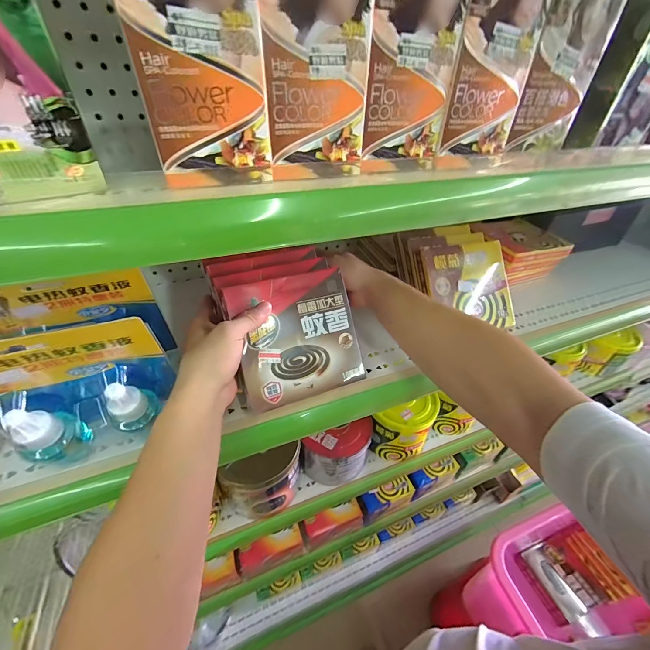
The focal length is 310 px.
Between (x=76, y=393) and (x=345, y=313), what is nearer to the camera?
(x=76, y=393)

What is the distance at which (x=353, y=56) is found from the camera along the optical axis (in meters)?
0.18

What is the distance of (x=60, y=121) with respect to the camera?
0.514ft

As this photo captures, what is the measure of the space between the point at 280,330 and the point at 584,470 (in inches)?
10.97

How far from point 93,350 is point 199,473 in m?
0.13

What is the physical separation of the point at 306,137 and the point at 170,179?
0.292 ft

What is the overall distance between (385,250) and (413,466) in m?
0.42

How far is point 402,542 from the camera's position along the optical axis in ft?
3.56

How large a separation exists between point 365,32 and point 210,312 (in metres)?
0.27

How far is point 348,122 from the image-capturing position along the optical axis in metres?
0.20

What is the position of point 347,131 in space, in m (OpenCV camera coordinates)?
(0.015, -0.129, 0.205)

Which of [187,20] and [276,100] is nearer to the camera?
[187,20]

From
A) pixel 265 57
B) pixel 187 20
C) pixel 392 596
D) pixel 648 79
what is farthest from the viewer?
pixel 392 596

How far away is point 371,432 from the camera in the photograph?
0.56m

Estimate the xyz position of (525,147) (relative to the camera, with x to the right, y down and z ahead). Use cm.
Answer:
(17.0, -15.0, 25.9)

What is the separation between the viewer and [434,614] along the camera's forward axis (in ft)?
3.62

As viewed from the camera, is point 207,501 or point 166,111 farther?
point 207,501

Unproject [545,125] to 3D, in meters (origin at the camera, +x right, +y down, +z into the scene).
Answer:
(0.182, -0.164, 0.252)

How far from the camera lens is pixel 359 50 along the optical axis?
0.594 feet

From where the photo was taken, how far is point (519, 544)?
0.79 meters

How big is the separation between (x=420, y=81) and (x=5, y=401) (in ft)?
1.25

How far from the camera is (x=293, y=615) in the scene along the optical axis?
95.1cm

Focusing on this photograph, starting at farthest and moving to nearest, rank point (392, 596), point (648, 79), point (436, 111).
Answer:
point (392, 596)
point (648, 79)
point (436, 111)
